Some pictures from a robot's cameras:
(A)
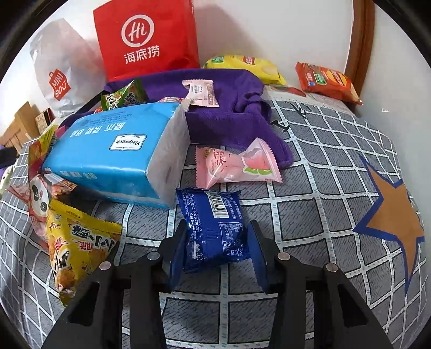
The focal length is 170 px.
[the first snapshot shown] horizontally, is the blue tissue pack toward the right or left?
Left.
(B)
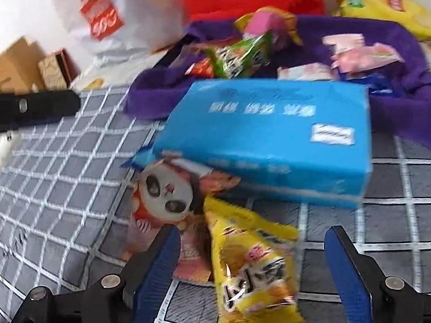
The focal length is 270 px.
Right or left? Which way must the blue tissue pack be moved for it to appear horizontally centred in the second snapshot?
Left.
